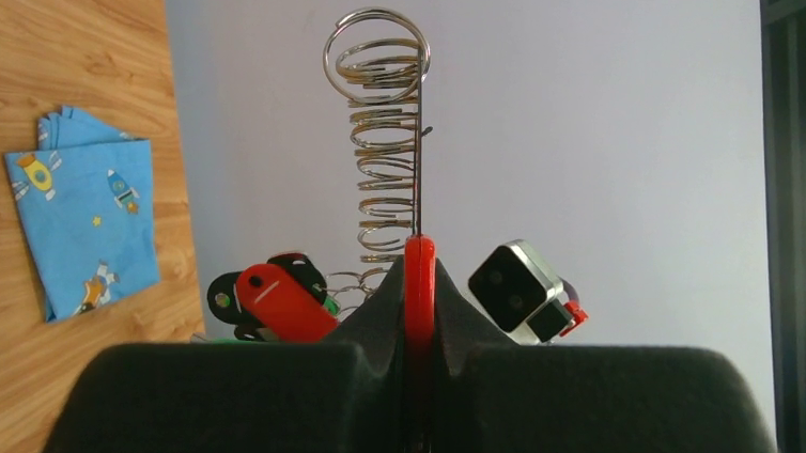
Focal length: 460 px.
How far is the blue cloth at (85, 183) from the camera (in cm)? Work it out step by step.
Physical size: about 20.8 cm
Edges: (65, 107), (116, 300)
Size in pixels = sqrt((116 - 65)^2 + (300 - 107)^2) = 200 px
Depth = focal length * physical size / size in pixels = 460 * 20.8 / 200 = 47.8 cm
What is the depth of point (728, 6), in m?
0.728
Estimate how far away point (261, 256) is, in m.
0.768
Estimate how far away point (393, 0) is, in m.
0.739
